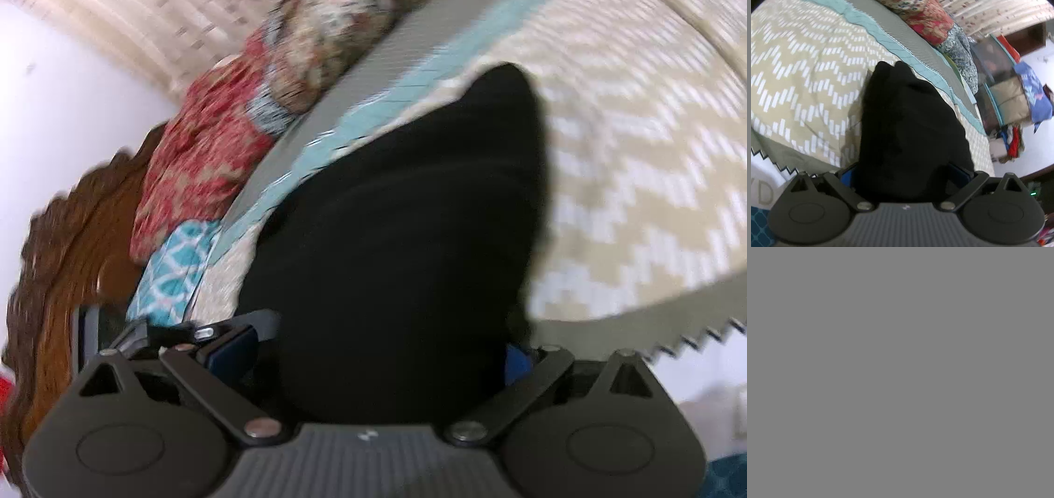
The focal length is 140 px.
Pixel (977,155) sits 18.9 in from the camera.
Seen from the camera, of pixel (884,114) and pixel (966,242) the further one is pixel (884,114).
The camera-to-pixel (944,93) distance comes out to 16.3 in.
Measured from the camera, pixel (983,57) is 42.2 in away.
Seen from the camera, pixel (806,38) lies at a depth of 4.4 in.
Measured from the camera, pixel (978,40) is 44.8 in away.
